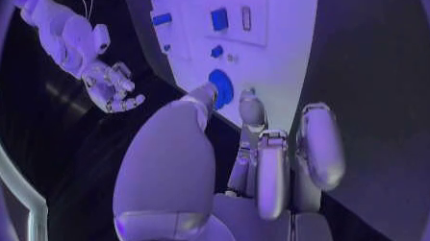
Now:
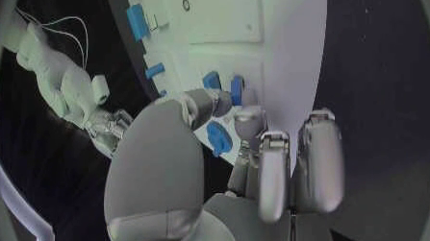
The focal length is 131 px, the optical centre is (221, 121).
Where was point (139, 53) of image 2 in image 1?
[146, 10]
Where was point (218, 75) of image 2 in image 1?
[226, 10]
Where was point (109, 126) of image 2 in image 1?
[106, 72]
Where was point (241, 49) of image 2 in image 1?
out of view
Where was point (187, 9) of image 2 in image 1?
out of view
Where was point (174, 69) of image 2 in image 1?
[181, 16]
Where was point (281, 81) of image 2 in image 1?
[285, 9]
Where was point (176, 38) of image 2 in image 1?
out of view
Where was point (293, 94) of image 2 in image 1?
[296, 22]
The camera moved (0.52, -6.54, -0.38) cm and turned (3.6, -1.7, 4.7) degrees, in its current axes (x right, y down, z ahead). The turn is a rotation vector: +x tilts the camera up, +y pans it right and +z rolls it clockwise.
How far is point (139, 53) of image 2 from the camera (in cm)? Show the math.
Same point in image 1: (146, 10)
Lens distortion: too large to triangulate
Depth by eye ≈ 31.8 cm
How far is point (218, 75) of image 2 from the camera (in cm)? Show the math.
Same point in image 1: (226, 10)
Lens distortion: too large to triangulate
Depth by eye ≈ 16.9 cm
